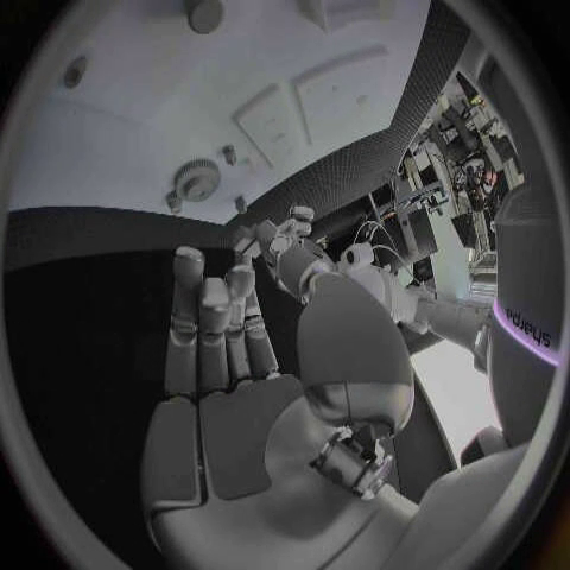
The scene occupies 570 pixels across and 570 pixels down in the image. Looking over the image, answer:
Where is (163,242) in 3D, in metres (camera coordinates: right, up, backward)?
(-0.247, 0.070, -0.282)

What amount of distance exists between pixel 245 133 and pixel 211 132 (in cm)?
3.9

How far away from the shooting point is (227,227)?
0.375m

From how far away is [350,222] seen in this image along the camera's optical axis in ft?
4.031

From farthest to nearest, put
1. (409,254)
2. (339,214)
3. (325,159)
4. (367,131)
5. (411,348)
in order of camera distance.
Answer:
(411,348) → (339,214) → (409,254) → (325,159) → (367,131)

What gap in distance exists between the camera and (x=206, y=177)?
16.9cm

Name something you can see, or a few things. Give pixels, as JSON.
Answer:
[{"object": "board", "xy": [107, 132]}]

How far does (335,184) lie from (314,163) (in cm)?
15.3

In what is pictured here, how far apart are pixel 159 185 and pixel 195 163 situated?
0.052 m

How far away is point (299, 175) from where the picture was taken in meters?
0.292

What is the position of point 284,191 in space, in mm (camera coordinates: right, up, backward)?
(10, 166, -337)

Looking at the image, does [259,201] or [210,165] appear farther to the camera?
[259,201]

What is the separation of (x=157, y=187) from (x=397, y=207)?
1370 mm

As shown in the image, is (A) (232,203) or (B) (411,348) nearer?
(A) (232,203)

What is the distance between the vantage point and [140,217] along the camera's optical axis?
0.177 m

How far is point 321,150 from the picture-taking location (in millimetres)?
229

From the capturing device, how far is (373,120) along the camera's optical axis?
17.5cm

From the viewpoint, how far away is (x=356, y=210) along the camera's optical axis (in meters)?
1.177
